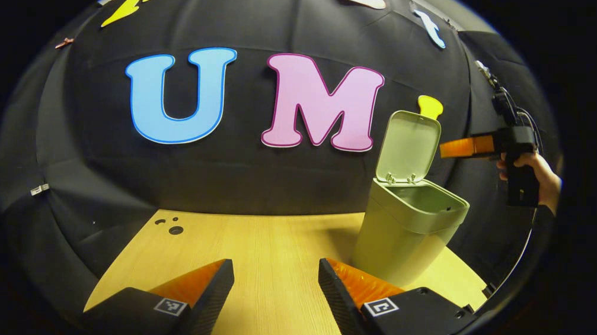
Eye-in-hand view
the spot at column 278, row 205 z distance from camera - 64 cm.
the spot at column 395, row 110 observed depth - 56 cm.
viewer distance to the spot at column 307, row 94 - 49 cm.
